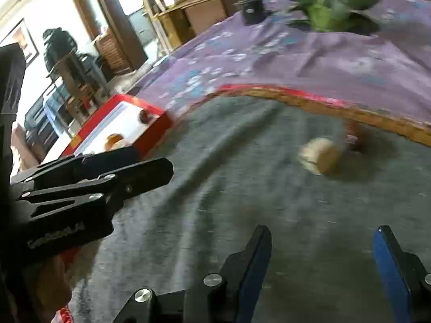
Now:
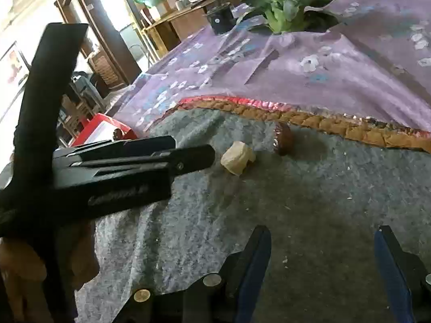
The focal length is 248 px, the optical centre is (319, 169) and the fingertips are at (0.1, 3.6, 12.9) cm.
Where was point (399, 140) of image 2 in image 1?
out of view
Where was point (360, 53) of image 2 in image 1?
[411, 61]
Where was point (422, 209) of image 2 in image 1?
out of view
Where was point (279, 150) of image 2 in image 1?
[354, 145]
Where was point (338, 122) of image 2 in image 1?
[403, 124]
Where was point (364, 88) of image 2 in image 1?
[418, 95]
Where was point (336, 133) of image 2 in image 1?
[403, 134]
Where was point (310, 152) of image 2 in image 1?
[381, 151]
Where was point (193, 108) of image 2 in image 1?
[241, 95]
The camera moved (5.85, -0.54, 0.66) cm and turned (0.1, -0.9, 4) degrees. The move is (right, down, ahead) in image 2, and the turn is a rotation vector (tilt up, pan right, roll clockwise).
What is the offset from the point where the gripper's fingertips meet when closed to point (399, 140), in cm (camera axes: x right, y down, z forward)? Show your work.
In image 1: out of view, so can't triangulate
Estimated depth ≈ 17.2 cm
Right of the camera ≈ 5.8 cm
Down from the camera ≈ -2.1 cm
From the fingertips = (right, down, depth) − fingertips = (5.8, -2.1, 17.2) − (0.1, 3.6, 12.9) = (5.7, -5.7, 4.3) cm
If I closed now, would that point be between the fingertips? no
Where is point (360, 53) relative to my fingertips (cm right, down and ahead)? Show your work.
In image 1: (411, 61)
Lens distortion: too large to triangulate
Estimated depth ≈ 24.5 cm
Right of the camera ≈ 4.5 cm
Down from the camera ≈ -12.6 cm
From the fingertips = (right, down, depth) − fingertips = (4.5, -12.6, 24.5) − (0.1, 3.6, 12.9) = (4.4, -16.2, 11.6) cm
If I closed now, would that point be between the fingertips? no
